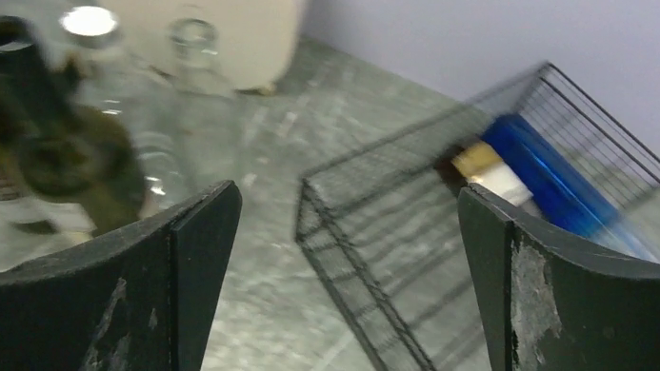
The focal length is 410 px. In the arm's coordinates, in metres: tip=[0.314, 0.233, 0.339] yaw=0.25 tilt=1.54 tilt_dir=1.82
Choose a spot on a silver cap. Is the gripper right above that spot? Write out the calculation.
Silver cap: at (89, 23)
Going straight down, the gripper lands at: (294, 362)
Gap right in the image ≈ -0.184 m
Gap up in the image ≈ 0.175 m
Image right, in the arm's axes = (cos(yaw), sin(yaw)) = (cos(0.25), sin(0.25)) = (0.969, 0.247)
Image up, in the arm's axes = (-sin(yaw), cos(yaw)) = (-0.247, 0.969)
Move = gap right · image right + gap up · image up = -0.184 · (0.969, 0.247) + 0.175 · (-0.247, 0.969) = (-0.222, 0.124) m
Target = tip + move = (0.314, 0.233) + (-0.222, 0.124) = (0.092, 0.357) m
Length of the move = √((-0.222)² + 0.124²) = 0.254 m
Lined up (within 0.02 m)? 0.254 ≥ 0.02, so no
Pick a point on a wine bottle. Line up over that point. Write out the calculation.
Wine bottle: at (78, 166)
Going straight down, the gripper lands at: (294, 362)
Gap right in the image ≈ -0.164 m
Gap up in the image ≈ 0.077 m
Image right, in the arm's axes = (cos(yaw), sin(yaw)) = (cos(0.25), sin(0.25)) = (0.969, 0.247)
Image up, in the arm's axes = (-sin(yaw), cos(yaw)) = (-0.247, 0.969)
Move = gap right · image right + gap up · image up = -0.164 · (0.969, 0.247) + 0.077 · (-0.247, 0.969) = (-0.178, 0.034) m
Target = tip + move = (0.314, 0.233) + (-0.178, 0.034) = (0.136, 0.267) m
Length of the move = √((-0.178)² + 0.034²) = 0.181 m
Lined up before the move (within 0.02 m)? 0.181 ≥ 0.02, so no
